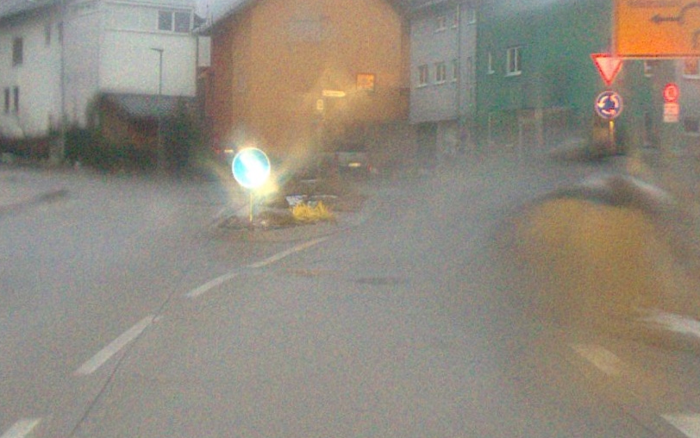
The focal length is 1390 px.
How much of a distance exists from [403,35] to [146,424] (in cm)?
7058

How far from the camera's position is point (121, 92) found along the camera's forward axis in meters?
60.2

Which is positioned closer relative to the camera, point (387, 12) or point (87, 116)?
point (87, 116)

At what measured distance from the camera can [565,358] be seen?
10.0 meters

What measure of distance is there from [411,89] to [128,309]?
200 feet

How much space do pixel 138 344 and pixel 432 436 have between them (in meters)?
3.51

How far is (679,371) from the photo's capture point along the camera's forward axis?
9754 millimetres

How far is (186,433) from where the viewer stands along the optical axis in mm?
7634

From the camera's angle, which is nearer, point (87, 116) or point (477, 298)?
point (477, 298)

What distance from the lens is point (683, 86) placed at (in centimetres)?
4365

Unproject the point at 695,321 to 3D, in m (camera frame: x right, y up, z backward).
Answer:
(2.91, -0.82, -11.89)

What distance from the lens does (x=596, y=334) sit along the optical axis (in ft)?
38.8

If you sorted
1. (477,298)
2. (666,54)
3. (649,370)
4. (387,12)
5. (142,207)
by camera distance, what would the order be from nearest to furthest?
(649,370) → (477,298) → (666,54) → (142,207) → (387,12)

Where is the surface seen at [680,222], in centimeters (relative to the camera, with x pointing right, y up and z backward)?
(312, -3, -1325)

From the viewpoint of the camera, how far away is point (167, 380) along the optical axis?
8947 mm

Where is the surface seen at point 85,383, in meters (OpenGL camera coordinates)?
(-1.68, -0.99, -8.85)

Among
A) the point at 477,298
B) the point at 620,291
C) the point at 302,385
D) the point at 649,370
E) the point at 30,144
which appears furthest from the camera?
the point at 30,144

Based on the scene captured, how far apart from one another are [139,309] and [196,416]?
479 cm

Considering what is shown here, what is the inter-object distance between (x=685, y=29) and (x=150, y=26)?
47.1m

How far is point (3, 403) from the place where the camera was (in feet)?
26.7

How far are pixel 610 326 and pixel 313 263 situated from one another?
10.3 meters

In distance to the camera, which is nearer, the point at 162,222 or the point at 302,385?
the point at 302,385

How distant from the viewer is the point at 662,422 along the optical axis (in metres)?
7.94
